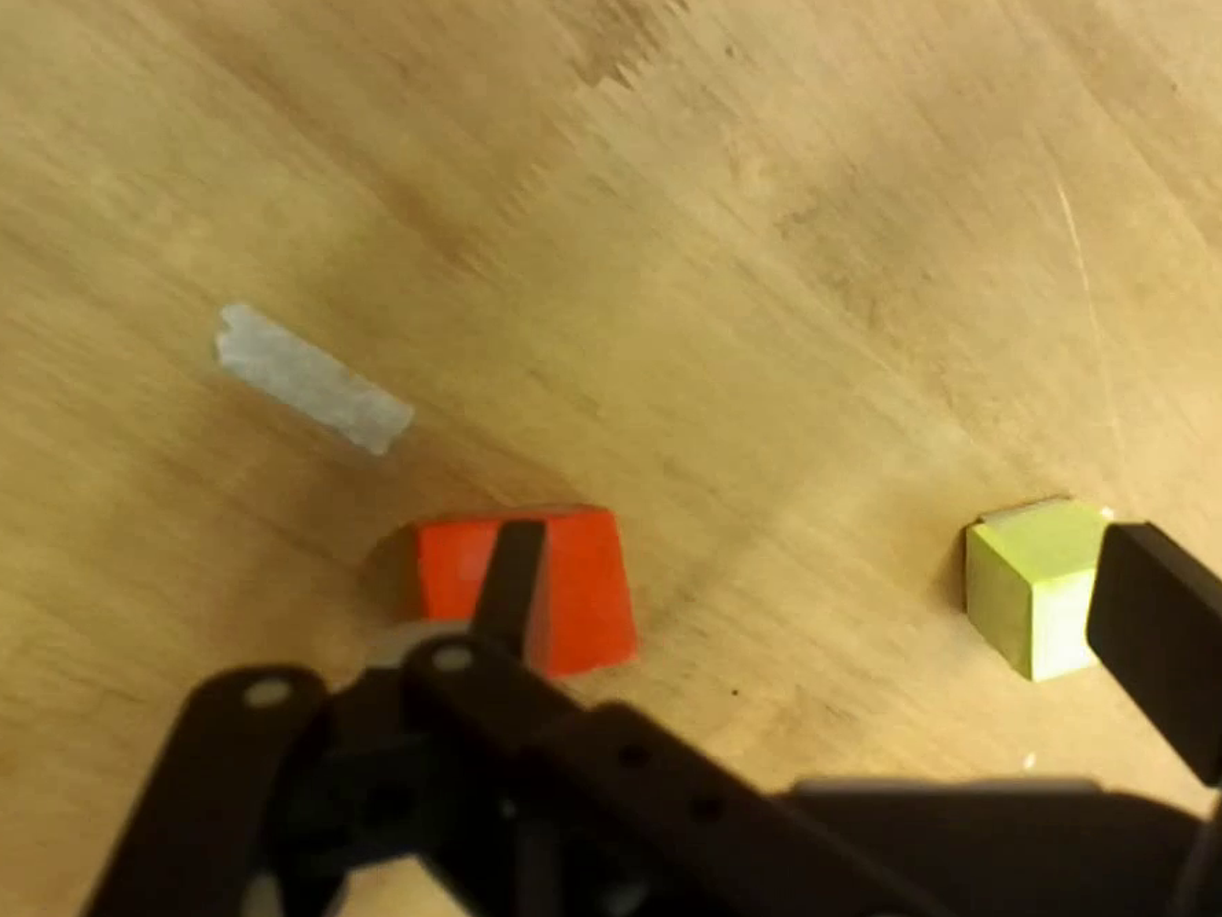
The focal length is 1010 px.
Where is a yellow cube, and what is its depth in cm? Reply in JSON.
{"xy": [1024, 584], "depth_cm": 23.8}
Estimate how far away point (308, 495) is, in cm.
21.4
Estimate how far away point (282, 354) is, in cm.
20.4
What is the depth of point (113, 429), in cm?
20.0
